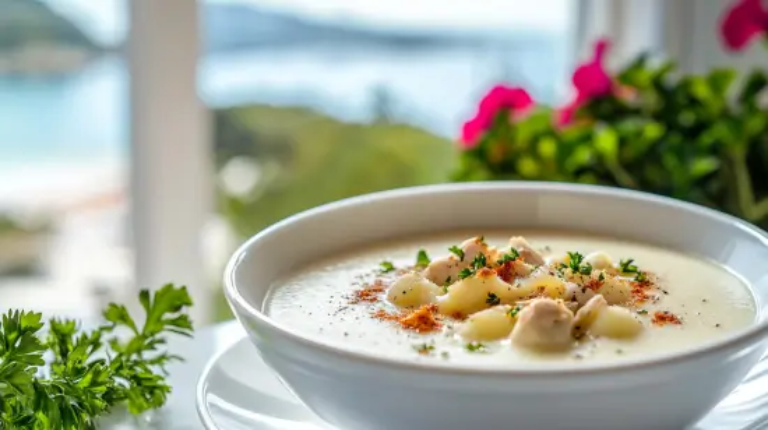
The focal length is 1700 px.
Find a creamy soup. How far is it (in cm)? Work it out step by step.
Pixel: (511, 299)
Edges: (268, 299), (750, 299)
Span in the image = 750 - 268 = 482 px
Physical span ≈ 15.9 cm
Depth = focal length * physical span / span in the image = 1700 * 15.9 / 482 = 56.1 cm
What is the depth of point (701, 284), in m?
0.596
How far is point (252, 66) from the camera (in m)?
0.987
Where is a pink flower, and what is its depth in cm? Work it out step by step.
Pixel: (588, 83)
Edges: (564, 124), (608, 42)
Span in the image = sqrt((608 - 564)^2 + (124 - 42)^2) = 93 px
Physical span ≈ 4.8 cm
Depth = focal length * physical span / span in the image = 1700 * 4.8 / 93 = 87.7 cm
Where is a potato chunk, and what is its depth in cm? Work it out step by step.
Pixel: (475, 293)
Edges: (437, 305), (510, 285)
Span in the image = sqrt((510 - 437)^2 + (305 - 285)^2) = 76 px
Physical span ≈ 2.4 cm
Depth = focal length * physical span / span in the image = 1700 * 2.4 / 76 = 53.7 cm
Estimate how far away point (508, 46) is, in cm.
111.9
